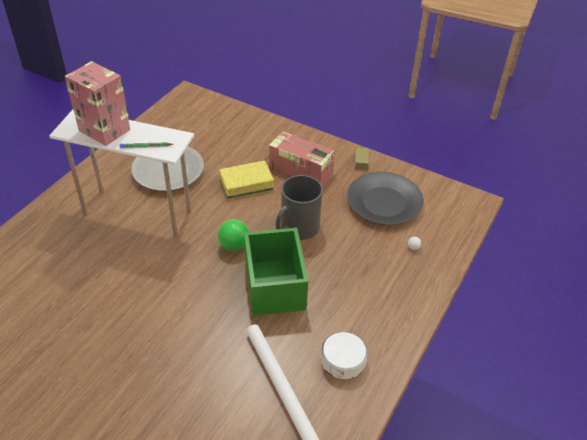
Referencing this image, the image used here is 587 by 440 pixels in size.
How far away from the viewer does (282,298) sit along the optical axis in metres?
1.299

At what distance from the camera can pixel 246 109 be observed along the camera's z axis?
1.803m

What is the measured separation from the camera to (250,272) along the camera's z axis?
128.6 cm

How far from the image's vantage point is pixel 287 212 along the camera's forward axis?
1.427m

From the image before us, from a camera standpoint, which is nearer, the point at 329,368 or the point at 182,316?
the point at 329,368

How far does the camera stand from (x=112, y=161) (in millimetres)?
1640

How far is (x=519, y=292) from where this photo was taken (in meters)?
2.302

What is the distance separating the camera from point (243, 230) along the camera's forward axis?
4.619ft

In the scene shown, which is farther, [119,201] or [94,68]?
[119,201]

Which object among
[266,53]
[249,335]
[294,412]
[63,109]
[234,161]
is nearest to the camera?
[294,412]

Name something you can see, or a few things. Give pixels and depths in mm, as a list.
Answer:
- box [301,157]: 1558 mm
- can [344,355]: 1223 mm

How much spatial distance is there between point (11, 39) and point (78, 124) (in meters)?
2.364

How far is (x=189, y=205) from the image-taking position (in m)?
1.504

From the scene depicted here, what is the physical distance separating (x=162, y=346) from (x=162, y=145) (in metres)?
0.389

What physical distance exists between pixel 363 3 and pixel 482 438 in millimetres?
2573

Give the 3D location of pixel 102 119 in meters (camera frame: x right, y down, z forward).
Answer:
(-0.365, -0.192, 1.288)

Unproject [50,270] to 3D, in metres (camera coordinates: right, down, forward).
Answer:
(-0.501, 0.105, 1.392)

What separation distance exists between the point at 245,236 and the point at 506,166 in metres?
1.740
